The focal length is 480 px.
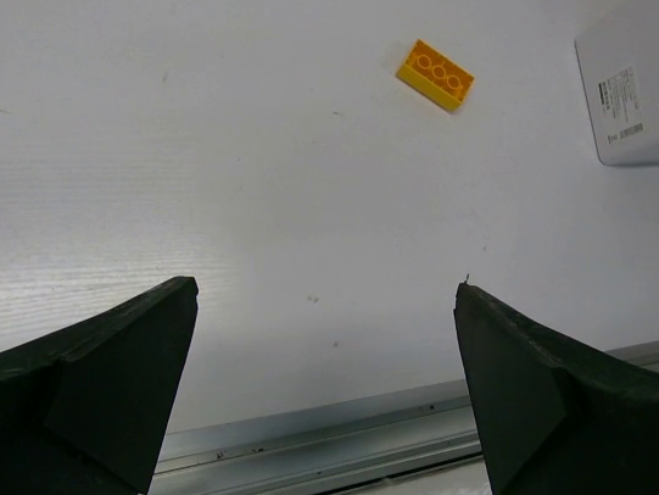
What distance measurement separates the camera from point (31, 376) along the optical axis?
0.074 meters

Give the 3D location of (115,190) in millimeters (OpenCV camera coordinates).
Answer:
(-159, -42, 358)

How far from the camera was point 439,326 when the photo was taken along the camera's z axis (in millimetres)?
407

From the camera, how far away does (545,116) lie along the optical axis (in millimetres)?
465

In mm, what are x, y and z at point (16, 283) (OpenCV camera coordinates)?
(-216, 25, 334)

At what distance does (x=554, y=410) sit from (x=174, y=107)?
36.5 cm

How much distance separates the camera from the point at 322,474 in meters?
0.373

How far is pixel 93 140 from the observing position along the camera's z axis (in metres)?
0.359

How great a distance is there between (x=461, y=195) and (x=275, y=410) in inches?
9.52

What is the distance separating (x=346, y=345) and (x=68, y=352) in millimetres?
310

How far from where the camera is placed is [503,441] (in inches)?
4.11

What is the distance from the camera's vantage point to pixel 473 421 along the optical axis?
16.16 inches

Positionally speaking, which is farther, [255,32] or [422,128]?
[422,128]

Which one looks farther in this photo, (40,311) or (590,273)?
(590,273)

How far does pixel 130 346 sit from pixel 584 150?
0.488m

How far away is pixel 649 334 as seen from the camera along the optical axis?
460mm

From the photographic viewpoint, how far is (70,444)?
0.084 metres

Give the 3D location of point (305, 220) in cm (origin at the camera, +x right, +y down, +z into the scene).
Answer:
(-2.0, -2.2, 39.1)

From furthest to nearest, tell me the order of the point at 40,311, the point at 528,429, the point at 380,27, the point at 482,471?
the point at 380,27 → the point at 482,471 → the point at 40,311 → the point at 528,429

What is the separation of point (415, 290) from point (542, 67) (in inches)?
10.63

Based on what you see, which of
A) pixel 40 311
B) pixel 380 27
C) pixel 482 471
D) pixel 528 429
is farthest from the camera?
pixel 380 27

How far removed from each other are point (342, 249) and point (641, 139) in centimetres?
29.2

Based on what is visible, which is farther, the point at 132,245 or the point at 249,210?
the point at 249,210
